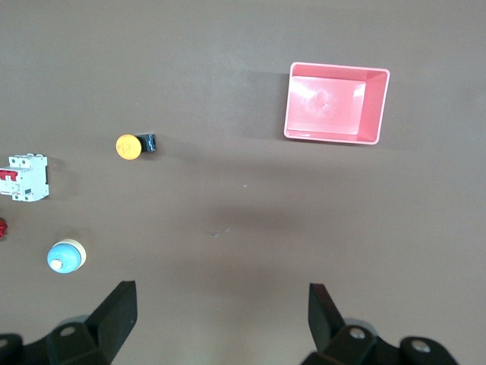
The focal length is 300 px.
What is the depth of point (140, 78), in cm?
49.9
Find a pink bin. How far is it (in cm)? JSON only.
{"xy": [335, 102], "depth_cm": 49.7}
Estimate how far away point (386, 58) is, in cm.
48.2
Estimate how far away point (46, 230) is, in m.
0.566
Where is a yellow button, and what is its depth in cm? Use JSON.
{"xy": [129, 146], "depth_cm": 45.7}
